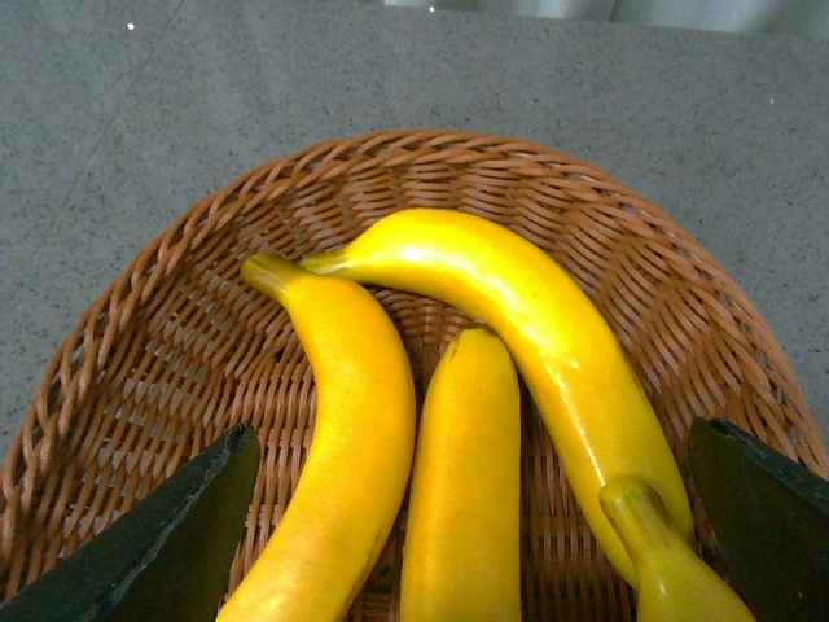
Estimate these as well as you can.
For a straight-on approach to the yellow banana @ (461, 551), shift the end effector 7 millimetres to the right and 78 millimetres down.
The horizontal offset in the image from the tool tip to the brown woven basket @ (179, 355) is 104 millimetres to the left.
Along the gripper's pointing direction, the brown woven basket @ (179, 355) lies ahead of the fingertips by 97 millimetres.
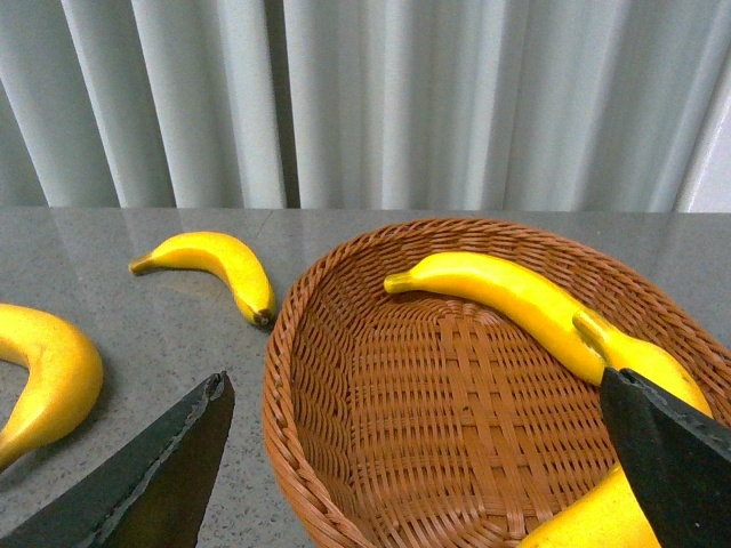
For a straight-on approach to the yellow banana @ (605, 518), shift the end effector 88 millimetres to the right and 104 millimetres down.
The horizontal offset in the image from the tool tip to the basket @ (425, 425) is 27 millimetres to the right.
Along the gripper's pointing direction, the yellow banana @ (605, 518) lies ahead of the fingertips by 33 millimetres.
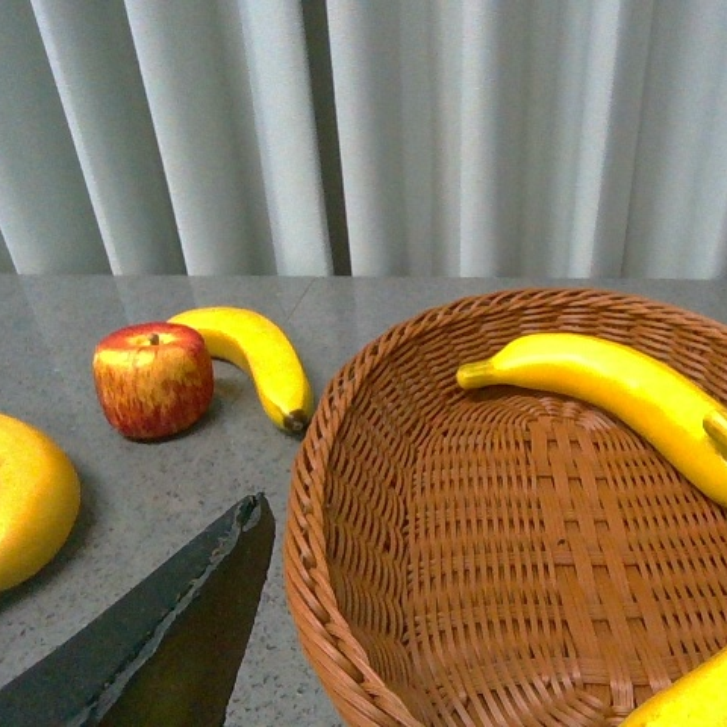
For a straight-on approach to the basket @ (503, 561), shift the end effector 17 millimetres to the right and 145 millimetres down.
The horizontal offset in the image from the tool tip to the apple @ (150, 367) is 185 millimetres to the left.
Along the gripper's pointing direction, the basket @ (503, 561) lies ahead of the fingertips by 120 millimetres.
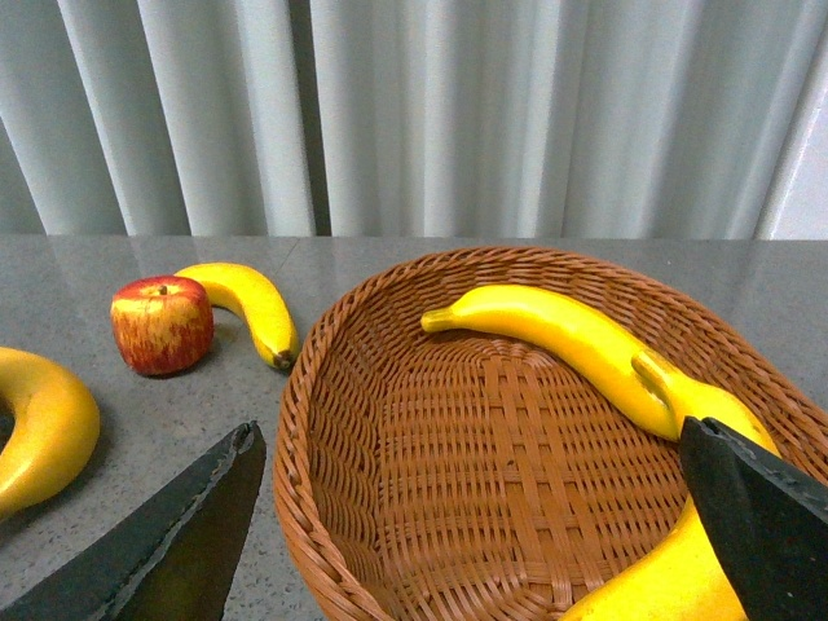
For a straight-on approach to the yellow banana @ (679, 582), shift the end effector 85 millimetres to the right and 102 millimetres down.
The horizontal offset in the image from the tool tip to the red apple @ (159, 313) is 185 millimetres to the left.
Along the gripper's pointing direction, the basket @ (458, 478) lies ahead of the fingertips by 121 millimetres.
